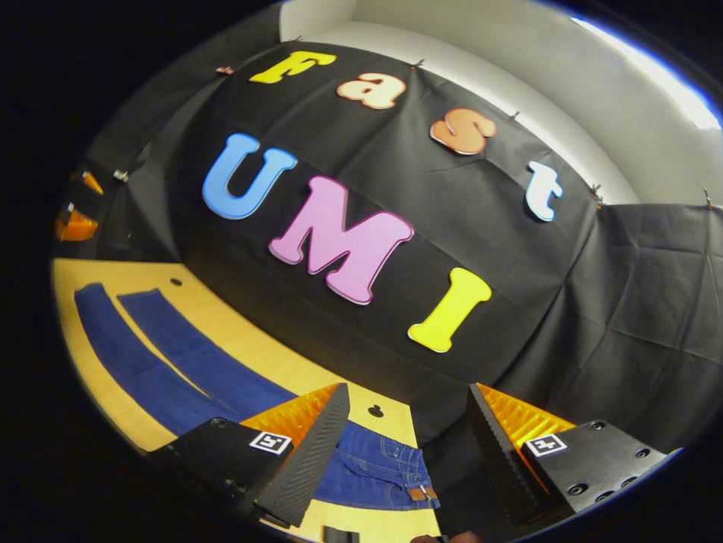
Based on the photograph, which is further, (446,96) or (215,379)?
(446,96)

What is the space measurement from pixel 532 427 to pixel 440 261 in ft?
2.36

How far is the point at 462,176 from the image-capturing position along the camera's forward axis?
2.633 feet

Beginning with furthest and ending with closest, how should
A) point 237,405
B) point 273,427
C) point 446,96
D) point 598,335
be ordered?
point 446,96 > point 598,335 > point 237,405 > point 273,427

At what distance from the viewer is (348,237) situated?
743mm

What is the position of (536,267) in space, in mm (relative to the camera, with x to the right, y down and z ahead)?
(678, -23, 761)

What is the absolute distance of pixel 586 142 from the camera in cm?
93.6

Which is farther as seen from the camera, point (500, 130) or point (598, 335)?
point (500, 130)

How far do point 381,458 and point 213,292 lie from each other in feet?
2.54

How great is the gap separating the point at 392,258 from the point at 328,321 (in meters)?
0.31

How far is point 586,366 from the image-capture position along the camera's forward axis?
53.3 cm

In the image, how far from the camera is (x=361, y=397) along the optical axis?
0.72 metres

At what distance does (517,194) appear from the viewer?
0.80 metres

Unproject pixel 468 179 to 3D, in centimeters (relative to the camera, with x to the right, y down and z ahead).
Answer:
(39.7, -40.8, 79.9)

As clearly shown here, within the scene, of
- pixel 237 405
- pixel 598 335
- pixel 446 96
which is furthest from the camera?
pixel 446 96

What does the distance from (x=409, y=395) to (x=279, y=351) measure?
0.50 m

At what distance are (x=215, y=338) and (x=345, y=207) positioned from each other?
622mm

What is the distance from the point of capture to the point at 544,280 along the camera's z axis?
0.75 m

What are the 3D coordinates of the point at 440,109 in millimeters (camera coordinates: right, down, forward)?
(308, -834, 810)

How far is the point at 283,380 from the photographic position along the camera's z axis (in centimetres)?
61.3

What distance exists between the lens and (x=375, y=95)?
0.76 meters

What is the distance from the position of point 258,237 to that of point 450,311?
689 mm
